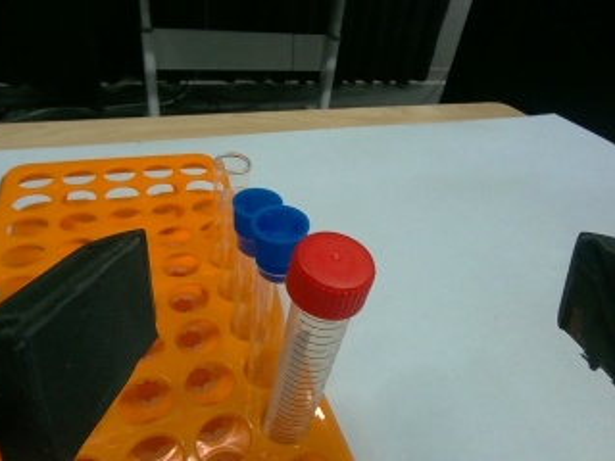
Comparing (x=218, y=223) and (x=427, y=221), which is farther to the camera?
(x=427, y=221)

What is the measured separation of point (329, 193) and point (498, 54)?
126.6 centimetres

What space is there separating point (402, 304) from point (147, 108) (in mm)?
1863

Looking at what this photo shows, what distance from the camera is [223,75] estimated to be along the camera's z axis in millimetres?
2139

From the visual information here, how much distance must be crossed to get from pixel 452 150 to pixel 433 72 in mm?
2419

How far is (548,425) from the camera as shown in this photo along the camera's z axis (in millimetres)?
214

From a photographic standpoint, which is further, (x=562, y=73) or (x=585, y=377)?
(x=562, y=73)

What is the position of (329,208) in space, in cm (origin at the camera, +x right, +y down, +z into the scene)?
(1.9, -1.8, 34.5)

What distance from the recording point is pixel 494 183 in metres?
0.425

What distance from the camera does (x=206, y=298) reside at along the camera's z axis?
0.628 ft

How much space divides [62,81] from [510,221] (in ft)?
5.536

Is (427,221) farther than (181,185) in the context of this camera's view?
Yes

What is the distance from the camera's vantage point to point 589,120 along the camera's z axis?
107.7 centimetres

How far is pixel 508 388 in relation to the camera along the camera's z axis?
0.229 meters

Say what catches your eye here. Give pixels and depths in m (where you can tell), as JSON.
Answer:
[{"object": "red-capped tube", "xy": [327, 277], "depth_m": 0.095}, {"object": "uncapped clear tube", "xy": [233, 166]}]

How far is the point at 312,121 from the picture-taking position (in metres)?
0.521

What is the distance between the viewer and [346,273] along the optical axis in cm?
9.7

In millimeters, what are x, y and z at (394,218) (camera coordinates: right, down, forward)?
(73, -10, 348)
